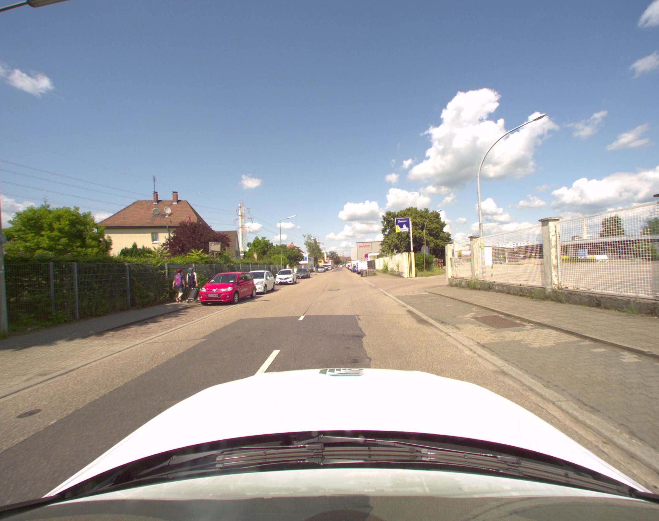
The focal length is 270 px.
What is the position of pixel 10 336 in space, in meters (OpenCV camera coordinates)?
(-8.10, 1.92, 7.11)

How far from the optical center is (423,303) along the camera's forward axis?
9.81 m

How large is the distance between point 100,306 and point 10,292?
7.26 feet

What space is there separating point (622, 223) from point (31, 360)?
41.8 ft

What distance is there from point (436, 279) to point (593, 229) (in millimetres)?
16188

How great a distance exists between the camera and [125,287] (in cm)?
1166

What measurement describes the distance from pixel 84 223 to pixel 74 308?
2254cm

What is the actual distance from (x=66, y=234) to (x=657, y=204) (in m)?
34.2

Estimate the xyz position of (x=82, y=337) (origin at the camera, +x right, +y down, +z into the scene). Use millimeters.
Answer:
(-6446, 2001, 7244)

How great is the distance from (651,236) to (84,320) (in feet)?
51.0

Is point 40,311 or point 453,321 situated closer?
point 453,321

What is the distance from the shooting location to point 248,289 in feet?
46.5

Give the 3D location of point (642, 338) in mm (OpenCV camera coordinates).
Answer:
(5031, 1236, 4142)

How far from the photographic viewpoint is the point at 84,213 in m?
26.4

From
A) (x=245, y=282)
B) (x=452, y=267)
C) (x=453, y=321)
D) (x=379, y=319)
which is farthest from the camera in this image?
(x=452, y=267)

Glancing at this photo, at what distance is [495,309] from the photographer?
24.4 ft

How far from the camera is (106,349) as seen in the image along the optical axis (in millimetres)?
6163

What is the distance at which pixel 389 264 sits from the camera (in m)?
35.3

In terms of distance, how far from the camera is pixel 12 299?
8.97 m

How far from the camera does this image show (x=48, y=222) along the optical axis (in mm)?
23226

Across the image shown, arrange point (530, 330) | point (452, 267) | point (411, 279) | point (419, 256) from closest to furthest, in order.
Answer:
point (530, 330) < point (452, 267) < point (411, 279) < point (419, 256)

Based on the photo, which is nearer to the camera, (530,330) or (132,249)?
(530,330)

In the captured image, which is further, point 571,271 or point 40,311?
point 40,311
